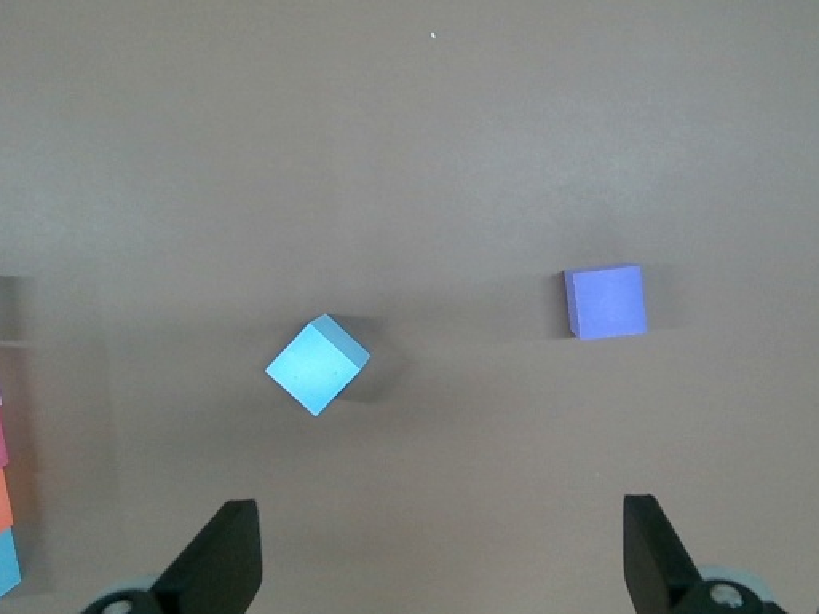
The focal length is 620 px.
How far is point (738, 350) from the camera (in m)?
0.604
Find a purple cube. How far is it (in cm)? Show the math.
Location: (605, 302)
Edges: (567, 305), (644, 299)
Apparent size = sqrt((644 - 567)^2 + (305 - 299)^2) = 77 px
True size ≈ 6.6 cm
Depth = focal length * true size / apparent size = 620 * 6.6 / 77 = 53.1 cm
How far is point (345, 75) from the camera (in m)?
0.578
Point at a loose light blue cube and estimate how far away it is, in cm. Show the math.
Location: (316, 364)
Edges: (289, 395), (347, 333)
Apparent size = sqrt((347 - 289)^2 + (395 - 333)^2) = 85 px
True size ≈ 7.4 cm
Depth = focal length * true size / apparent size = 620 * 7.4 / 85 = 54.0 cm
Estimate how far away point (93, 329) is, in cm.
59.6
